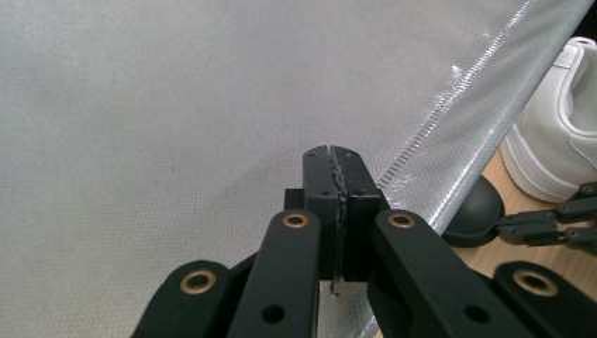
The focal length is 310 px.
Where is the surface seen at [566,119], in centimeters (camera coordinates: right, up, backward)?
(24.0, 4.5, -27.1)

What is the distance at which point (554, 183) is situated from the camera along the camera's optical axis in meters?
0.29

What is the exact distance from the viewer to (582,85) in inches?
12.76

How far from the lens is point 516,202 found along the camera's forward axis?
322mm

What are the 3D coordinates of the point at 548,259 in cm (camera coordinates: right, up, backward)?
(24.4, -8.9, -29.6)

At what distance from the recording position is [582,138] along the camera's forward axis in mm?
260

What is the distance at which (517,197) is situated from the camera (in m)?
0.33

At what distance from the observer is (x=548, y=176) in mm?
294

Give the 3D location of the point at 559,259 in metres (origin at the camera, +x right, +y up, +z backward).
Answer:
(0.255, -0.089, -0.296)

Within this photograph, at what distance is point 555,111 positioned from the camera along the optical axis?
0.28m

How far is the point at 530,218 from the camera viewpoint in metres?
0.27

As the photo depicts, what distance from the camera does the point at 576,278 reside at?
0.951 ft
